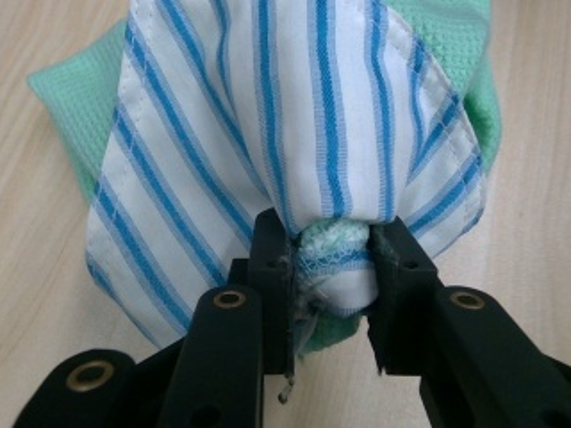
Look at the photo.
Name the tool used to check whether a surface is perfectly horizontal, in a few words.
A spirit level
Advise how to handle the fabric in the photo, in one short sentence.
Grip it firmly but avoid snagging any loose threads.
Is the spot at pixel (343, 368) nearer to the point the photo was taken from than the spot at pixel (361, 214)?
nope
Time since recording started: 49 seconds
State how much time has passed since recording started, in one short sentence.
49 seconds have passed since recording started.
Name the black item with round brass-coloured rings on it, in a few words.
A robot gripper
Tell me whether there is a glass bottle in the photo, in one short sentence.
No, there is no glass bottle in view.
